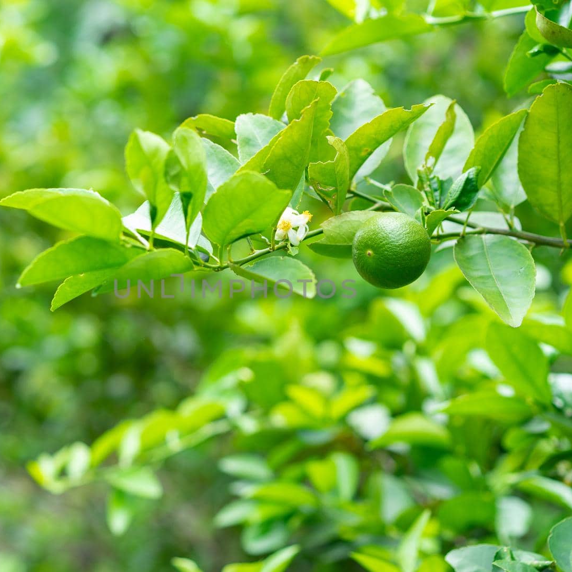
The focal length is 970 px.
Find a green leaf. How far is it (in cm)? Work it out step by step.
Location: (554, 153)
Edges: (551, 220), (556, 84)
Size in the image = √((556 - 551)² + (220 - 84)²) = 136 px
Real size ≈ 7.3 cm
Distance = focal length · real size / size in the image = 970 · 7.3 / 136 = 52.1 cm
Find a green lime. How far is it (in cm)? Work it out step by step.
Location: (391, 250)
Edges: (353, 264), (428, 237)
Size in the image = √((428 - 353)² + (264 - 237)²) = 80 px
Real size ≈ 4.0 cm
Distance = focal length · real size / size in the image = 970 · 4.0 / 80 = 48.5 cm
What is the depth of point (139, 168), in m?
0.468
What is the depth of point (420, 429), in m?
0.728
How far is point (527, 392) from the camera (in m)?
0.629
